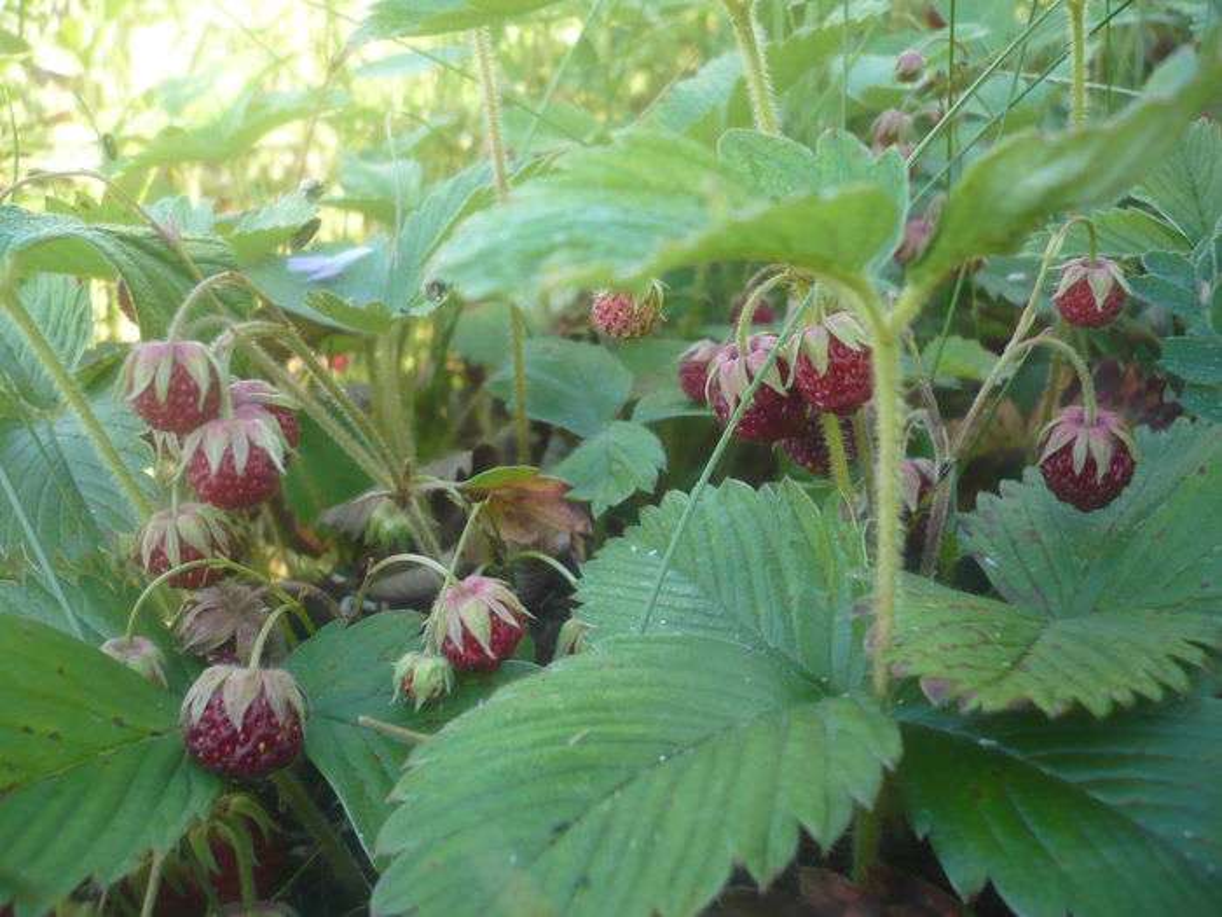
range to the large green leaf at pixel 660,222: 0.180 m
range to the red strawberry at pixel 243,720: 0.235 m
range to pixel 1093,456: 0.251 m
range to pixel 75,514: 0.294 m
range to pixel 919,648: 0.213 m
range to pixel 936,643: 0.215 m
